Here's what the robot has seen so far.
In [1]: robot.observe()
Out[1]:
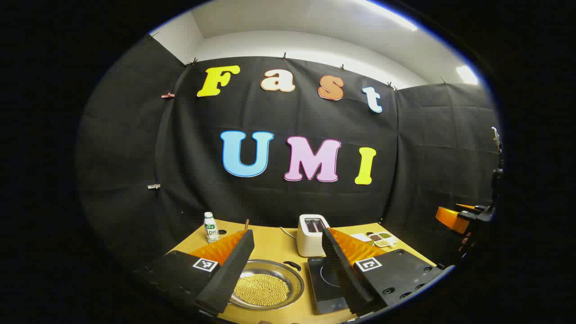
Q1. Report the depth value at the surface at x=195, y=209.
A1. 82.3 centimeters

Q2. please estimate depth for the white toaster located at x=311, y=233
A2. 51.8 centimeters

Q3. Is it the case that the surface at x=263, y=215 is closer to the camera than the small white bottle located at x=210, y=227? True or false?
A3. False

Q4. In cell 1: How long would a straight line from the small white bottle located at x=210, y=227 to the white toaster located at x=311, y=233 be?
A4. 44.6 centimeters

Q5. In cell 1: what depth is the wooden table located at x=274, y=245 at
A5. 63.7 centimeters

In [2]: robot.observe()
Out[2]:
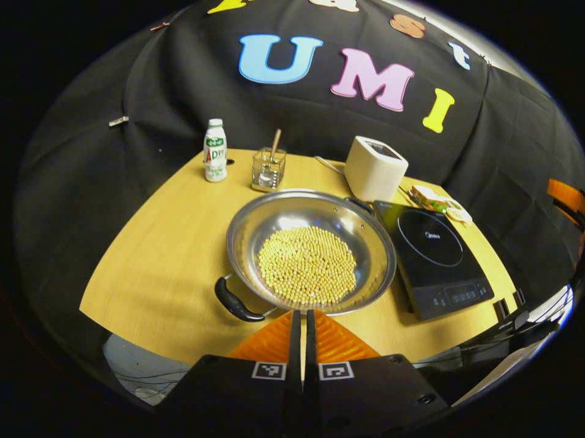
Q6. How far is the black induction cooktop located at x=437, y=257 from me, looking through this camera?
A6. 32.4 centimeters

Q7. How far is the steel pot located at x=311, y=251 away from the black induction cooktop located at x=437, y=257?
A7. 27.1 centimeters

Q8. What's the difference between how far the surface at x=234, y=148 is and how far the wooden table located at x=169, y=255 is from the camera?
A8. 51.0 centimeters

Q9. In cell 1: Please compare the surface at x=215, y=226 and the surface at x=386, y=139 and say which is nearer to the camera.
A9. The surface at x=215, y=226

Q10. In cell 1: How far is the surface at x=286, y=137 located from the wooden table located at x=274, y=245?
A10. 71.9 centimeters

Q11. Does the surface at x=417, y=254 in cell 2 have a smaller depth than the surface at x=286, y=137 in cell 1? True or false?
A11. True

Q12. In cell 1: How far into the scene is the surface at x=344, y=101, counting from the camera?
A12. 93.9 centimeters

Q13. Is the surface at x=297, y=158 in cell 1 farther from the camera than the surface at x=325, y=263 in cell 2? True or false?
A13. True

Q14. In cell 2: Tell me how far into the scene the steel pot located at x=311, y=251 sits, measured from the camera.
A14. 34.5 centimeters

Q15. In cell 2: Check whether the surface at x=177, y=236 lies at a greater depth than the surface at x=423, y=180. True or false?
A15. False

